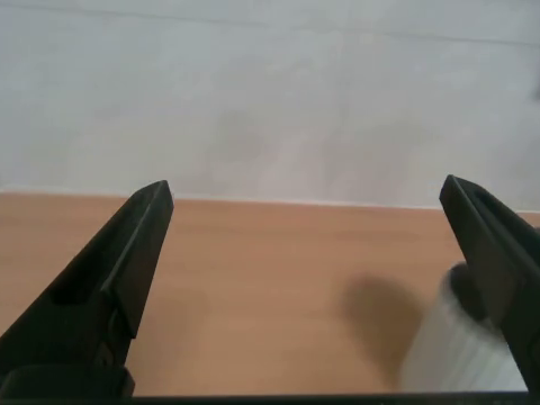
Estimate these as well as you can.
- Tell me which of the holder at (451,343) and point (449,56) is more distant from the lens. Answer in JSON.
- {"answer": "point (449,56)"}
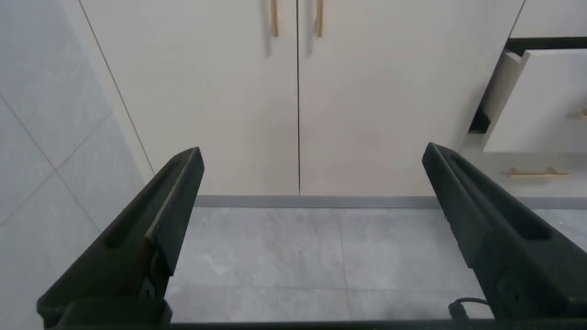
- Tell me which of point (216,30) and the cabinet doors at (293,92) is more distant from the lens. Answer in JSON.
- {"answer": "cabinet doors at (293,92)"}
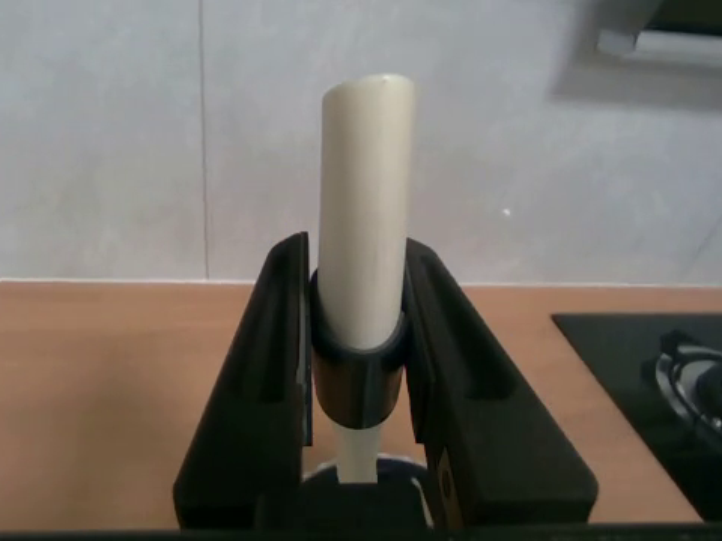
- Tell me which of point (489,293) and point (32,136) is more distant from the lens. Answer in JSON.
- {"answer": "point (489,293)"}
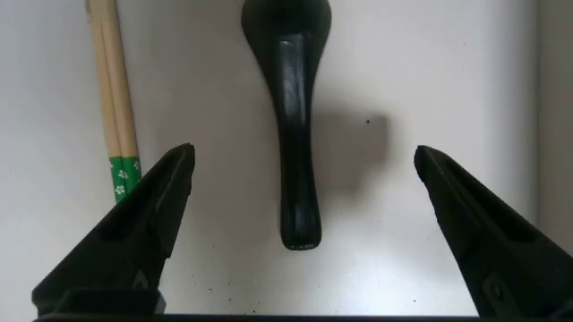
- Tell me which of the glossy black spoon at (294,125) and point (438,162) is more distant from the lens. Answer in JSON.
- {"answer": "glossy black spoon at (294,125)"}
